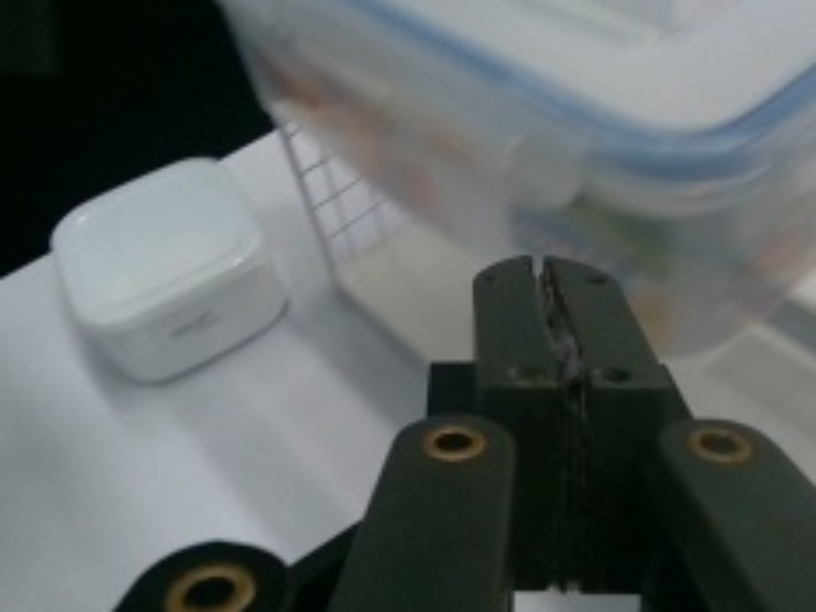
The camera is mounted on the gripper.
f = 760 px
The depth of the small white rounded case is forty-three centimetres.
A grasp on the small white rounded case requires a jaw opening of about eleven centimetres.
